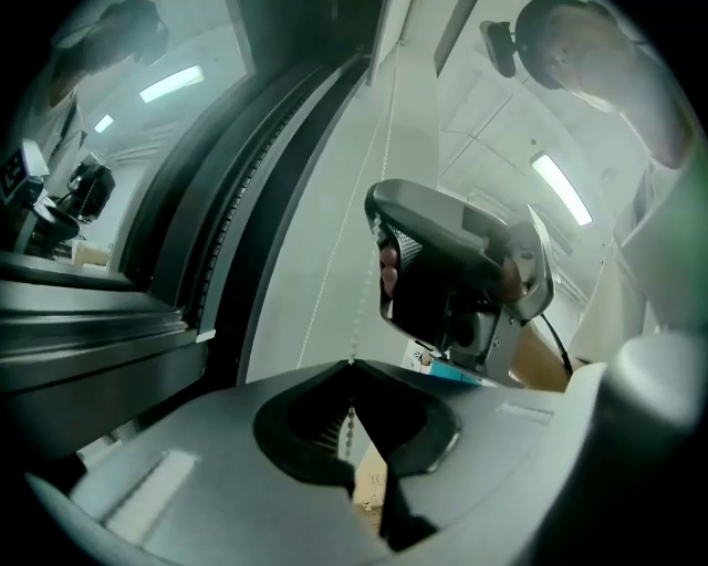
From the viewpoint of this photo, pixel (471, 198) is 63 inches away.
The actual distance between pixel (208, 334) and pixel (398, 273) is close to 9 inches.
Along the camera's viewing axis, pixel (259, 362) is 9 inches out.
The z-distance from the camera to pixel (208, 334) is 6 inches.
